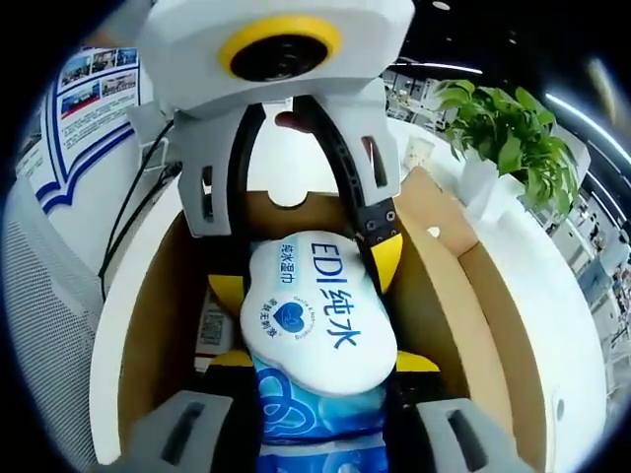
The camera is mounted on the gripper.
1. Find the distance between the surface at (383, 288) and the camera.
1) 60cm 2) 13cm 3) 28cm
2) 13cm
2. Let me know the depth of the surface at (180, 230).
1) 11cm 2) 6cm
1) 11cm
3. By how much does the camera's distance to the surface at (447, 241) exceed its distance to the surface at (172, 232)?
1) 10cm 2) 4cm 3) 16cm 4) 7cm
1) 10cm
